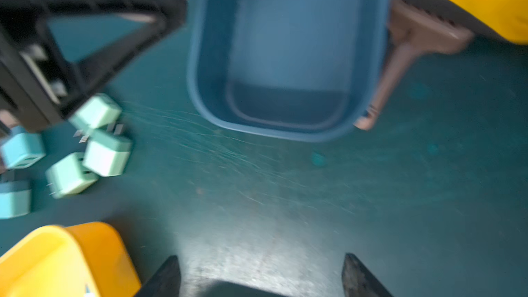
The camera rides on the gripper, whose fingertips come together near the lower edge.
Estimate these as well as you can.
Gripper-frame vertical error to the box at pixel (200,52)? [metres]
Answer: Move the gripper 0.060m up.
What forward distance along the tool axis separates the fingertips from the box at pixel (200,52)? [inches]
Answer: Around 6.9in to go.
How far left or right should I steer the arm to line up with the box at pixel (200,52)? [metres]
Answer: It's 0.055m left.
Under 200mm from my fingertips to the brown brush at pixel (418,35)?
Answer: no
